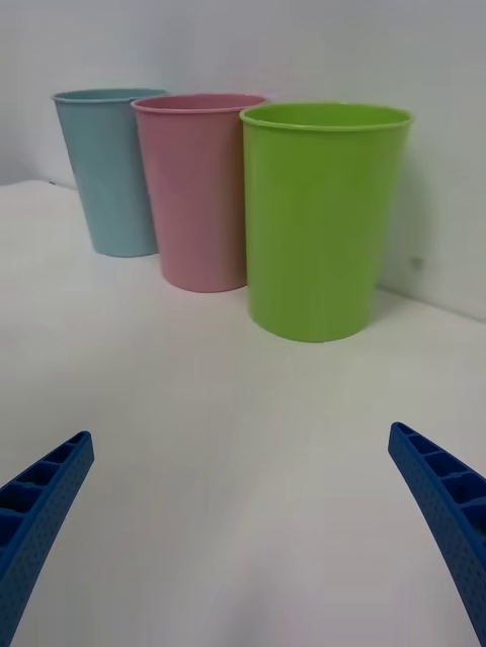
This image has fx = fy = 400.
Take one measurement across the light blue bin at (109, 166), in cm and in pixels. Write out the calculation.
Actual size ≈ 26.4 cm
Edge pixels: (109, 89), (109, 256)
Size in the image = 256 - 89 = 167 px
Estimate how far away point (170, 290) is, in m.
0.542
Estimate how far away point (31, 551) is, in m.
0.094
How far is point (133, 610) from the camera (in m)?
0.236
